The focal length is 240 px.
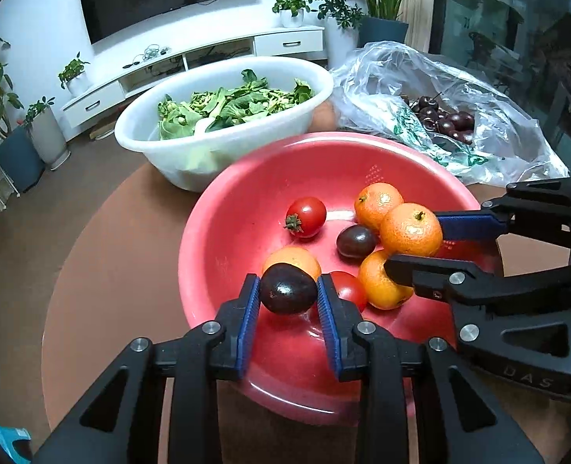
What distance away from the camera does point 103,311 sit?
0.173m

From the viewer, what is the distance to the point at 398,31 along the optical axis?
1.356m

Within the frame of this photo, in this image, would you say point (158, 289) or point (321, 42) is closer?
point (158, 289)

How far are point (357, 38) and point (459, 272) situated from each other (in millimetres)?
2223

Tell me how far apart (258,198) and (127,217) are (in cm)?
17.6

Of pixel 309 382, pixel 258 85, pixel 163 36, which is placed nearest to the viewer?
pixel 309 382

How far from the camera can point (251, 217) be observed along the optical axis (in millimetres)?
188

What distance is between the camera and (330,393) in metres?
0.096

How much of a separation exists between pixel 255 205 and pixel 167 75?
77.80 inches

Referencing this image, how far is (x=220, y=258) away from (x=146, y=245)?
119 millimetres

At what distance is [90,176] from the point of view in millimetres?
1154

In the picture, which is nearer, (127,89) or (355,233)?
(355,233)

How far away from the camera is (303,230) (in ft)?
0.623

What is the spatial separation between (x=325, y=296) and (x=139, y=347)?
0.078 meters

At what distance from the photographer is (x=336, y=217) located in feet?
0.712

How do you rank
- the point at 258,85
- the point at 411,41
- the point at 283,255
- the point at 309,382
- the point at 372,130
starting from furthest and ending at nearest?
the point at 411,41 → the point at 258,85 → the point at 372,130 → the point at 283,255 → the point at 309,382

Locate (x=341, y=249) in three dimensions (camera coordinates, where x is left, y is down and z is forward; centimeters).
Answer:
(-4.3, 1.4, 18.2)

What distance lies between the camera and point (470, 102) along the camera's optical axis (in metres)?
0.231

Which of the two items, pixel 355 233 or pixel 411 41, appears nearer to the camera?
pixel 355 233

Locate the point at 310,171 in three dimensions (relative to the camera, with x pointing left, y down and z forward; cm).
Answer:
(-2.2, -5.3, 20.5)

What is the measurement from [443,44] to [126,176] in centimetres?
314.5

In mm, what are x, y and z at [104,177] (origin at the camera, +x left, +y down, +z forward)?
(1101, -314, 1131)

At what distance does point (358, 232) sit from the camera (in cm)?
17.7
